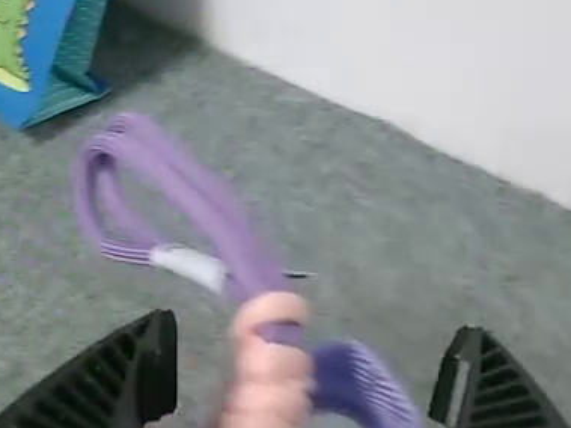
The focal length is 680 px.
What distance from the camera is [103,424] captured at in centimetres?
9.6

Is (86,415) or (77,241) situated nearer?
(86,415)

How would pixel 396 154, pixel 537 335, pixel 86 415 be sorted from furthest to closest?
pixel 396 154 > pixel 537 335 > pixel 86 415

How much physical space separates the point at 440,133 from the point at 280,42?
0.14 metres

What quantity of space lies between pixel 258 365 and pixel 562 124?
0.34 m

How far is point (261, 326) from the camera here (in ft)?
0.43

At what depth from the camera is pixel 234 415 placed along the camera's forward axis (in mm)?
127

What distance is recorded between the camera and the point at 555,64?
0.40 m

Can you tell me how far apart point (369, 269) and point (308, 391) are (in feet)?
0.92

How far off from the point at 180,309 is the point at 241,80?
219mm

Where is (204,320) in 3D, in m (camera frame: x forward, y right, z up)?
(0.384, -0.046, -0.061)

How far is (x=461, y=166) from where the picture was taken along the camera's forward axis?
462mm

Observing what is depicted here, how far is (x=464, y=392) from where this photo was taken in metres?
0.11

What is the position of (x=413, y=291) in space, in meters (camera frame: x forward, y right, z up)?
(0.396, 0.073, -0.045)

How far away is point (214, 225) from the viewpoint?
0.15 metres

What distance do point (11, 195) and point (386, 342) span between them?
26.9cm

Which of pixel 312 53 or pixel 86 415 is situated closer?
pixel 86 415

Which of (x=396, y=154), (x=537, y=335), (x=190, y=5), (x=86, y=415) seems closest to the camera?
(x=86, y=415)

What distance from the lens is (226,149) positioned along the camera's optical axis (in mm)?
478

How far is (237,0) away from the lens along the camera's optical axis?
518mm

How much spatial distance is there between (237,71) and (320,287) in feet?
0.73

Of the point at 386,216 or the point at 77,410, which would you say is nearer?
the point at 77,410

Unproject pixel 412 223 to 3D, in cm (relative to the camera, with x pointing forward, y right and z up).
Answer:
(43.0, 7.9, -0.6)
